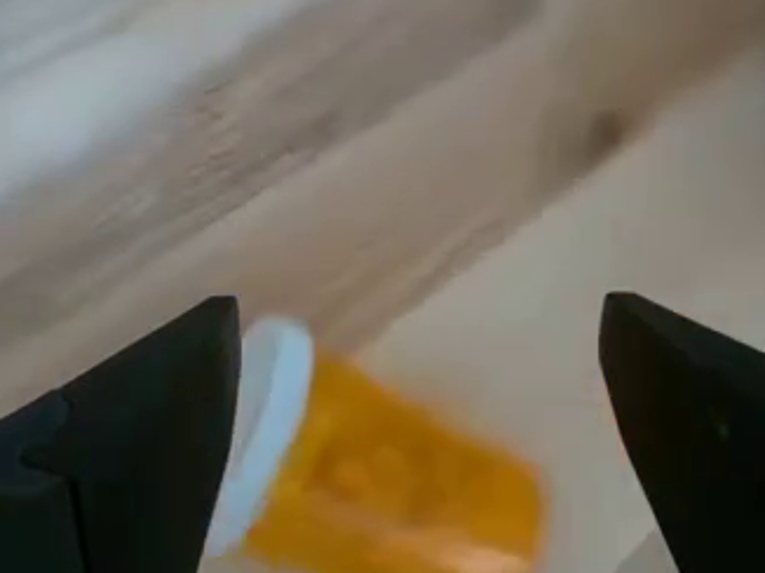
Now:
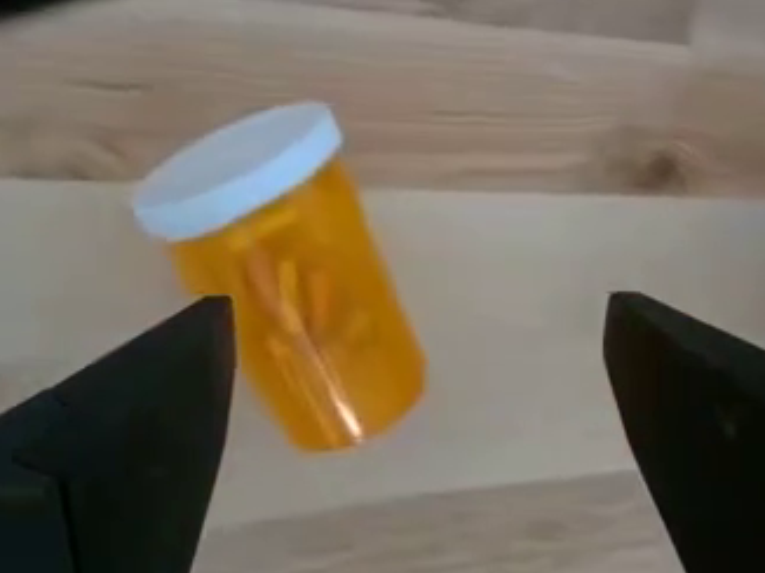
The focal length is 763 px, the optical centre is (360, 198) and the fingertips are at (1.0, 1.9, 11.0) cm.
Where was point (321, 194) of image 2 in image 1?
[328, 393]
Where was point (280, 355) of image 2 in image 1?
[383, 562]
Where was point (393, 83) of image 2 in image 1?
[323, 237]
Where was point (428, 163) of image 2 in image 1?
[406, 279]
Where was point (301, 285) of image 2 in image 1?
[372, 473]
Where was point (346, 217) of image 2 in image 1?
[362, 395]
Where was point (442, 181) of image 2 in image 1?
[427, 287]
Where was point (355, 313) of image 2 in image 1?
[438, 456]
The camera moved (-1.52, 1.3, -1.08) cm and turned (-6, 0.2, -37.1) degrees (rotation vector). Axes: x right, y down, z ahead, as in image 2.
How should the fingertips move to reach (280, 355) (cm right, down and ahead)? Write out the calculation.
Same point in image 1: (383, 562)
Lens distortion: small
With the camera's turn undone = (383, 562) rotated by (6, -0.2, 37.1) degrees = (189, 416)
Parallax in x = 189 - 280 = -91 px
Pixels from centre = 189 - 360 = -171 px
Depth = (focal length × move right - pixels from centre × move ahead) / parallax = (763 × (-1.52) - (-171) × (-1.08)) / (-91) = (-1159.76 - 184.68) / (-91) = -1344.44 / (-91) = 14.8 cm
Right of the camera = (x - centre x) × depth / focal length = (280 - 360) × 14.8 / 763 = -1.6 cm
Down from the camera = (y - centre y) × depth / focal length = (355 - 198) × 14.8 / 763 = 3.0 cm
Offset = (right, down, depth) - fingertips = (-1.6, 3.0, 14.8) - (1.0, 1.9, 11.0) = (-2.6, 1.1, 3.8) cm
If I closed now, would that point be between the fingertips? no
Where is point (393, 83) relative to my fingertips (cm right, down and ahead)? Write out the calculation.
Same point in image 1: (323, 237)
Lens distortion: small
With the camera's turn undone = (323, 237) rotated by (6, -0.2, 37.1) degrees = (329, 131)
Parallax in x = 329 - 393 = -64 px
Pixels from centre = 329 - 360 = -31 px
Depth = (focal length × move right - pixels from centre × move ahead) / parallax = (763 × (-1.52) - (-31) × (-1.08)) / (-64) = (-1159.76 - 33.48) / (-64) = -1193.24 / (-64) = 18.6 cm
Right of the camera = (x - centre x) × depth / focal length = (393 - 360) × 18.6 / 763 = 0.8 cm
Down from the camera = (y - centre y) × depth / focal length = (83 - 198) × 18.6 / 763 = -2.8 cm
Offset = (right, down, depth) - fingertips = (0.8, -2.8, 18.6) - (1.0, 1.9, 11.0) = (-0.2, -4.7, 7.6) cm
If I closed now, would that point be between the fingertips? no
